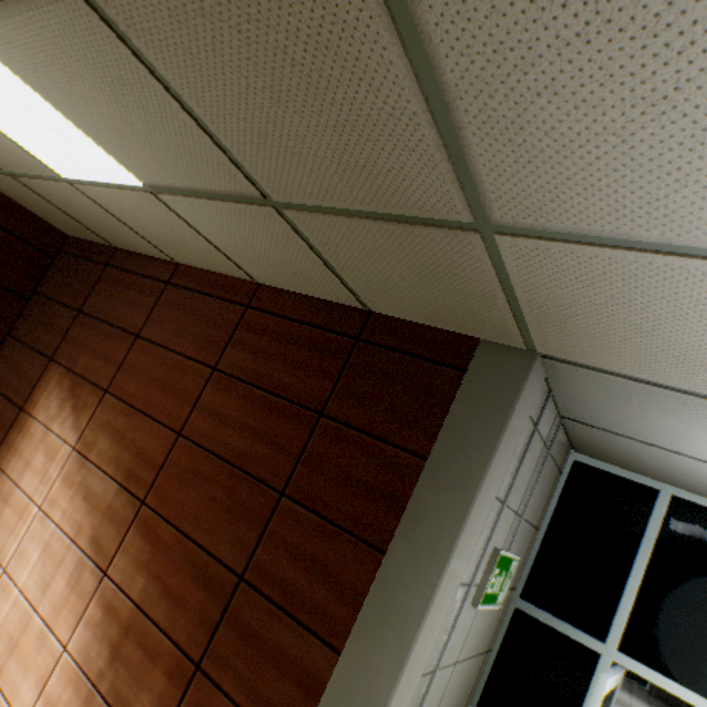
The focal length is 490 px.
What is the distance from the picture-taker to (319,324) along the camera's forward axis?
3151mm

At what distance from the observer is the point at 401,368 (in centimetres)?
273

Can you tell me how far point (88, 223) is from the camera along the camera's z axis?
4.28 metres

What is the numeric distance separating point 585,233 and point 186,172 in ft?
5.77

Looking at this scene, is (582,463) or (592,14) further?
(582,463)

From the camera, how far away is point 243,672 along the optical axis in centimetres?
242

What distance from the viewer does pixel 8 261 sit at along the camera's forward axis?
4.93 meters

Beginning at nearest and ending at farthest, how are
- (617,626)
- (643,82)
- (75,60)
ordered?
(643,82) → (75,60) → (617,626)

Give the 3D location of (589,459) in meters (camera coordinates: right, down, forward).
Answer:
(1.89, 0.86, 3.87)

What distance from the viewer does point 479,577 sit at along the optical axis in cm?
276

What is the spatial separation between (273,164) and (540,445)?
2310 mm

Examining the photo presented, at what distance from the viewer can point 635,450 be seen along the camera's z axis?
3.13 m

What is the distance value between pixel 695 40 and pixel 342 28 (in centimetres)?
71

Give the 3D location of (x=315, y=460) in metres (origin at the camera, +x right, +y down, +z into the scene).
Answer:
(-0.22, 0.61, 2.74)

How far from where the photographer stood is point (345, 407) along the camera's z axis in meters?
2.80

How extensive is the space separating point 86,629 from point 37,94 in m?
3.00

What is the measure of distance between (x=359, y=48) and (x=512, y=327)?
140cm

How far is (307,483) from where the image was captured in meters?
2.70

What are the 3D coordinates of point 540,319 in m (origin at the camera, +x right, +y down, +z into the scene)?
(0.78, -0.13, 2.04)

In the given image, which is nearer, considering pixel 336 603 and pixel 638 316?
pixel 638 316

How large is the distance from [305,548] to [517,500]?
136 centimetres

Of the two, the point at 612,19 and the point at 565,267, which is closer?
the point at 612,19

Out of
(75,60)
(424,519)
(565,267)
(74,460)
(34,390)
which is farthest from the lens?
(34,390)
